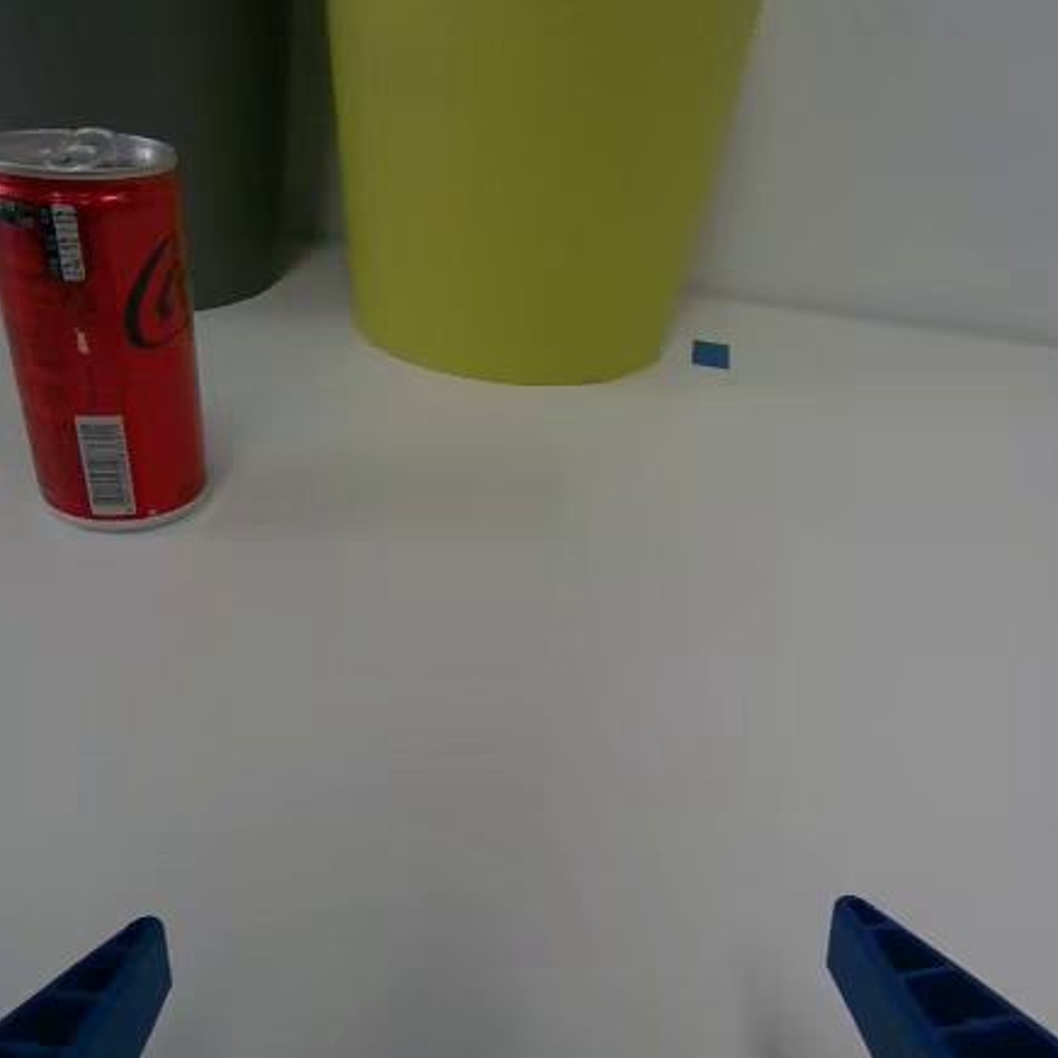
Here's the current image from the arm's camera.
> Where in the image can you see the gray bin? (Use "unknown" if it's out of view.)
(132, 78)
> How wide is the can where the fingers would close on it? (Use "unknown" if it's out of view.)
About 2.0 inches across.
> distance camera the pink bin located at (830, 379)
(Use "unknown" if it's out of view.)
unknown
